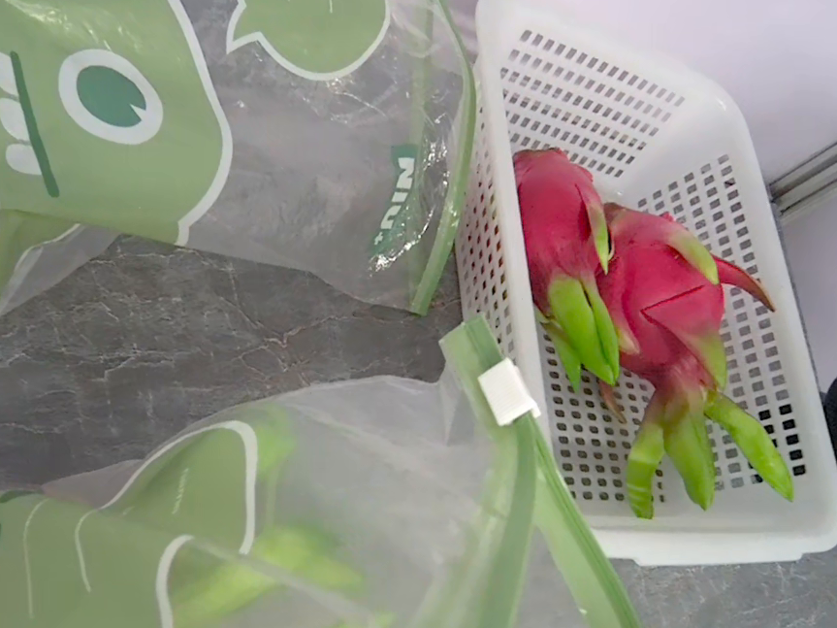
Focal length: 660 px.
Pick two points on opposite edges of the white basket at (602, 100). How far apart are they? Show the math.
Physical span ≈ 35.6 cm
Edges: (556, 14), (696, 563)
Span in the image = √((696 - 556)² + (563 - 14)²) = 567 px
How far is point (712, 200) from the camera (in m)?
0.533
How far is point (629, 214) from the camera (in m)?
0.467
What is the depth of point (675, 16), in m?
0.566
